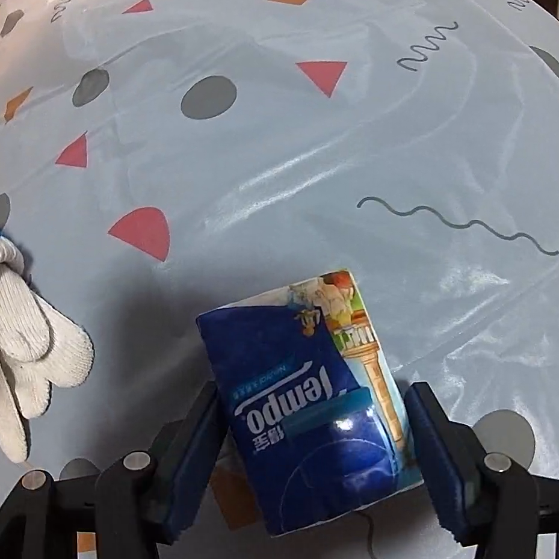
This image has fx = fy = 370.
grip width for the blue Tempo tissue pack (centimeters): 4.8
